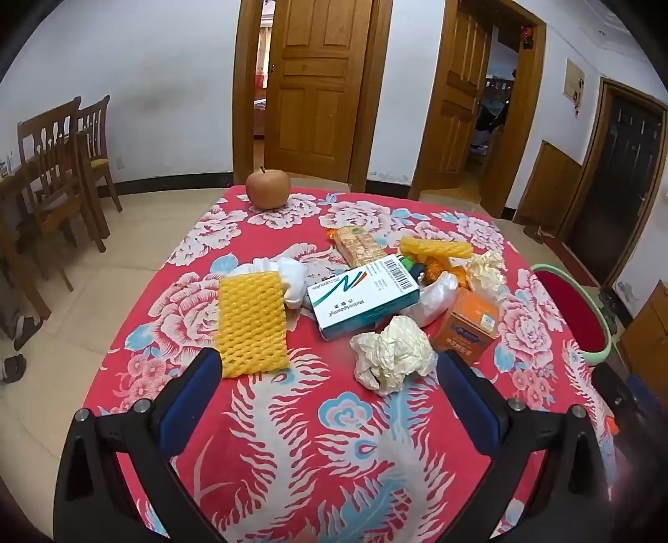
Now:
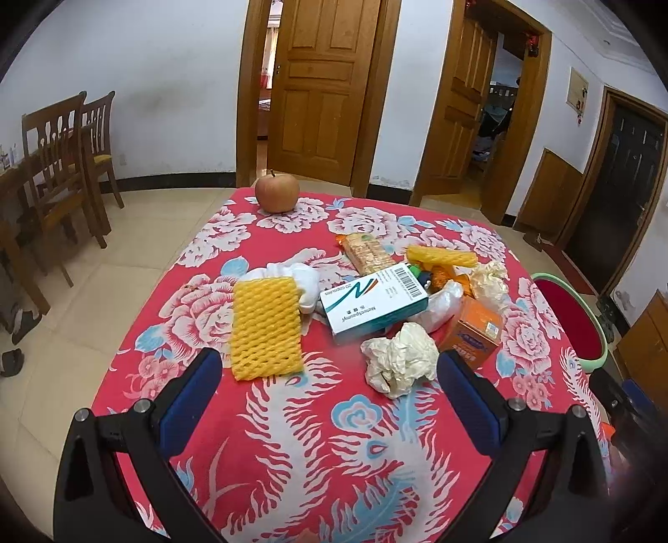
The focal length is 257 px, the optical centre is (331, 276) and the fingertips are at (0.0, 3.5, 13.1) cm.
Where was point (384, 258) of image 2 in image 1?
[375, 251]
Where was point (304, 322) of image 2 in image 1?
[291, 317]
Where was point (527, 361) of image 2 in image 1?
[527, 354]
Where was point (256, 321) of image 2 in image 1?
[241, 317]
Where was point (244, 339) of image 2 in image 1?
[229, 336]
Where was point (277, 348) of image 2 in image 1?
[262, 344]
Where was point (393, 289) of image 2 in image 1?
[382, 281]
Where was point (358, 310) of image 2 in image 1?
[346, 304]
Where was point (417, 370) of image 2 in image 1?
[407, 366]
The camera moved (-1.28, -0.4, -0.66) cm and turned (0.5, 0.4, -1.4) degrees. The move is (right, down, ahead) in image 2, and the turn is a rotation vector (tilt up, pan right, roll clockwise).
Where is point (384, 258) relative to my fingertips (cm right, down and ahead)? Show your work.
In image 1: (375, 251)
Lens distortion: small
With the camera's turn undone = (375, 251) rotated by (-0.5, -0.4, 1.4) degrees = (374, 254)
Disparity in x = 374 - 384 = -10 px
Pixels from centre = 374 - 331 = 43 px
Depth = (focal length * move right - pixels from centre * move ahead) / disparity = (257 * (-1.28) - 43 * (-0.66)) / (-10) = (-328.96 - (-28.38)) / (-10) = -300.58 / (-10) = 30.1 cm
Right of the camera = (x - centre x) * depth / focal length = (384 - 331) * 30.1 / 257 = 6.2 cm
Down from the camera = (y - centre y) * depth / focal length = (258 - 276) * 30.1 / 257 = -2.1 cm
Offset = (right, down, depth) - fingertips = (6.2, -2.1, 30.1) - (0.0, 3.5, 13.1) = (6.2, -5.6, 17.0) cm
If I closed now, would that point be between the fingertips? no
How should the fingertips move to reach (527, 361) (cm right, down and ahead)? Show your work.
In image 1: (527, 354)
Lens distortion: too large to triangulate
Estimated depth: about 21.8 cm
Right of the camera: about 22.4 cm
Down from the camera: about 9.7 cm
Offset = (right, down, depth) - fingertips = (22.4, 9.7, 21.8) - (0.0, 3.5, 13.1) = (22.4, 6.2, 8.7) cm
If I closed now, would that point be between the fingertips? no
